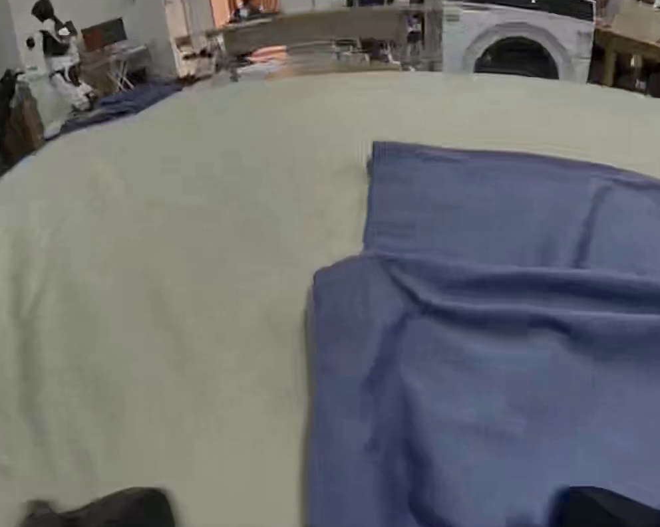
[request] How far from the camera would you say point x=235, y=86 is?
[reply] around 850 mm
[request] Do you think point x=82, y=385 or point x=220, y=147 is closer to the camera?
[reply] point x=82, y=385
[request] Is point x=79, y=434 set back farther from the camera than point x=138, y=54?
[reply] no
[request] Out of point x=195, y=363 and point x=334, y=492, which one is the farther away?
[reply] point x=195, y=363
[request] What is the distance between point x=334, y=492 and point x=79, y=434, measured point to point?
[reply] around 130 mm
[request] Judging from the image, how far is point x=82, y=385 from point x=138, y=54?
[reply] around 5658 mm
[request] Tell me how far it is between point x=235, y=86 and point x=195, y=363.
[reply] around 841 mm
